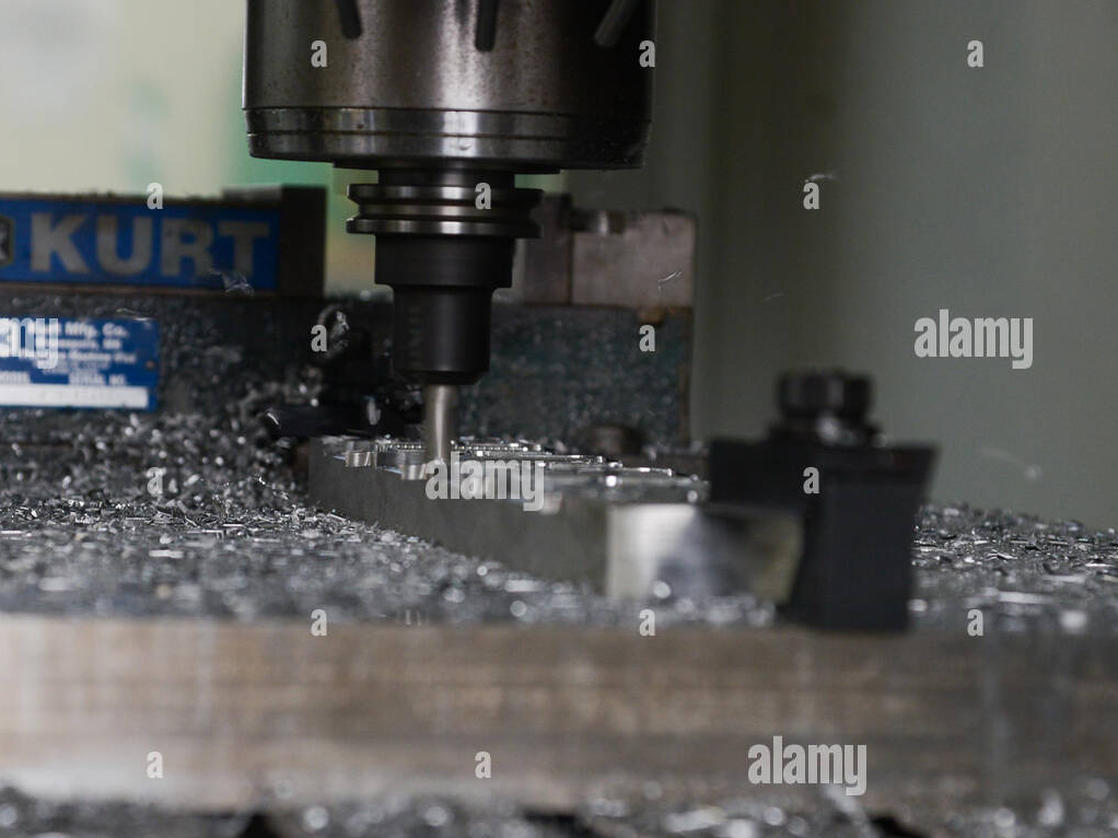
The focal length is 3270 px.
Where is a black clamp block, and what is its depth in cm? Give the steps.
Location: (835, 500)
Endpoints: (787, 374), (881, 628)
Size in the image = sqrt((881 - 787)^2 + (628 - 374)^2) = 271 px
Actual size: about 7.1 cm
Distance from the camera = focal length * actual size / size in the image = 3270 * 7.1 / 271 = 85.7 cm
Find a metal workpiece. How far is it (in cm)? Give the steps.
Location: (560, 515)
Endpoints: (313, 468), (795, 562)
Size in the image = sqrt((795 - 313)^2 + (562 - 468)^2) = 491 px
Actual size: about 14.7 cm
Distance from the camera = focal length * actual size / size in the image = 3270 * 14.7 / 491 = 97.9 cm
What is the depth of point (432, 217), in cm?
114.9
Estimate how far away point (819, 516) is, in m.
0.856
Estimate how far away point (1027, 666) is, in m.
0.858
